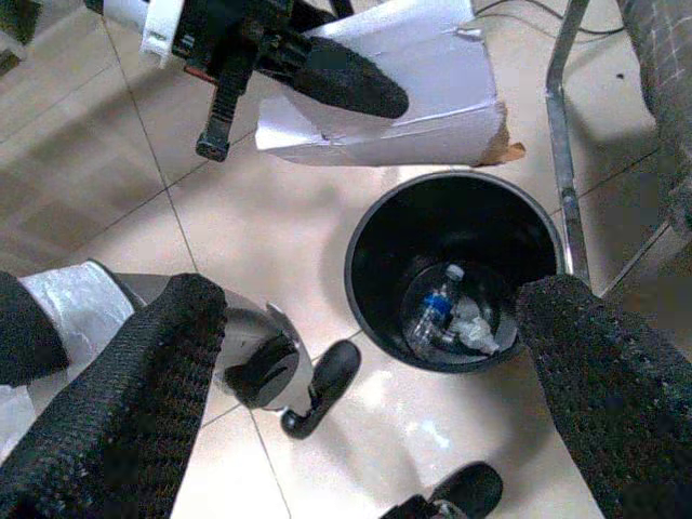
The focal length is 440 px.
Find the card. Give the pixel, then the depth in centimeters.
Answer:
(446, 81), 22.4 centimeters

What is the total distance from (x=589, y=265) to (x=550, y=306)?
65.2 centimetres

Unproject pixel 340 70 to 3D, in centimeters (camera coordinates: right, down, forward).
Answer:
(-0.3, -9.0, 21.4)

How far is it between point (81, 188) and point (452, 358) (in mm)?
985

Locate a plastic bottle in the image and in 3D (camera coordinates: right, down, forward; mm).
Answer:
(436, 307), at (136, 80, 658)

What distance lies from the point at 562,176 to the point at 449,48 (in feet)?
1.85

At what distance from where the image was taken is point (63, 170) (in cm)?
114.2

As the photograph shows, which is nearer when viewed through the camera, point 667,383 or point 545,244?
point 667,383

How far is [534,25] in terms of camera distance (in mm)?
779

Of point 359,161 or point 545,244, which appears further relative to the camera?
point 545,244

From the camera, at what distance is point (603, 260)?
0.65 metres

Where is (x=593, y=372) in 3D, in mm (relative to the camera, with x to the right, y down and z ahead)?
(42, 20, 74)

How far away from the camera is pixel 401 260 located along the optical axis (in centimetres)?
65.5

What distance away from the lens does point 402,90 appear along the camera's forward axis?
0.23 meters

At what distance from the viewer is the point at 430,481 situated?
24.67 inches

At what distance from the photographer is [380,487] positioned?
25.25 inches

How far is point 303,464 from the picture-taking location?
26.71 inches

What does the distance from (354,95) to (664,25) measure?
0.978 feet

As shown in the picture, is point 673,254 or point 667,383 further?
point 673,254
